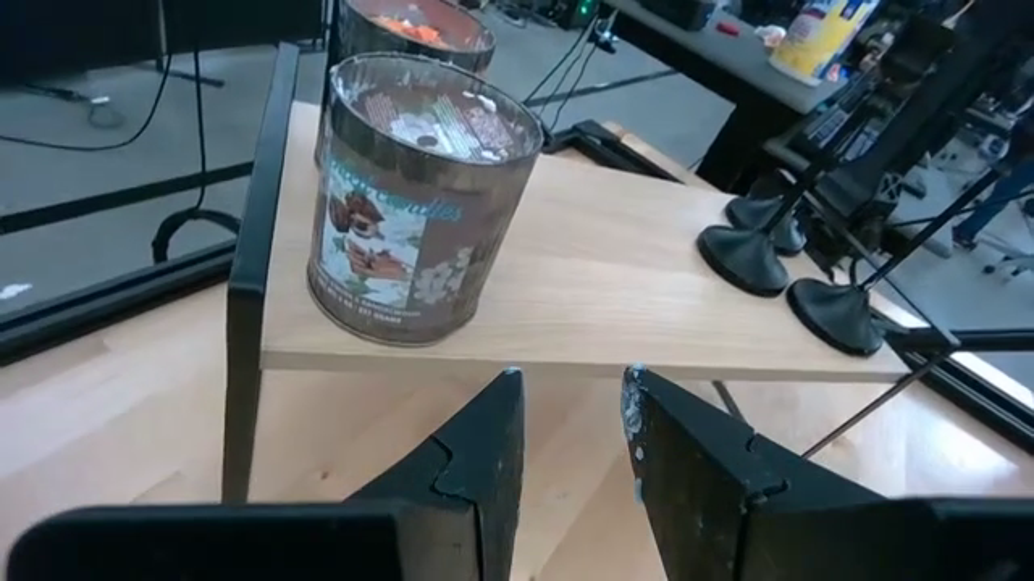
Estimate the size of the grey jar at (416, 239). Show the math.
Actual size: about 11.5 cm
Edge pixels: (402, 344), (442, 61)
Apparent size = sqrt((442 - 402)^2 + (344 - 61)^2) = 286 px
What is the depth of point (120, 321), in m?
0.335
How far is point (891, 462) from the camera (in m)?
0.511
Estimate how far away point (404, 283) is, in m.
0.190
